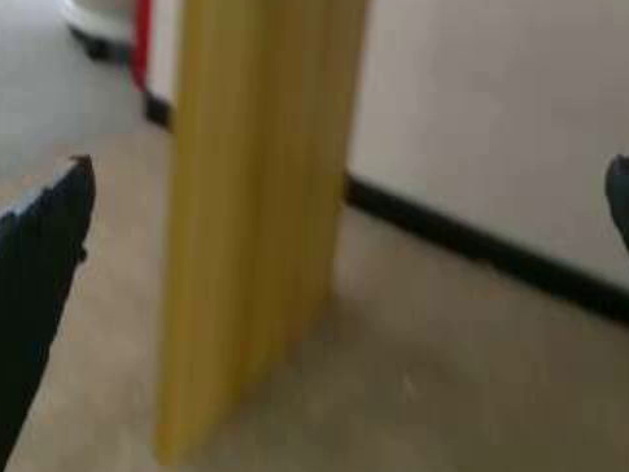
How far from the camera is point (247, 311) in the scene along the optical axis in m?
0.741

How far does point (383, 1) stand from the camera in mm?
1081

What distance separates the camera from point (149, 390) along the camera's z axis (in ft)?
2.475

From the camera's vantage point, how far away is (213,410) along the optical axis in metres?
0.729
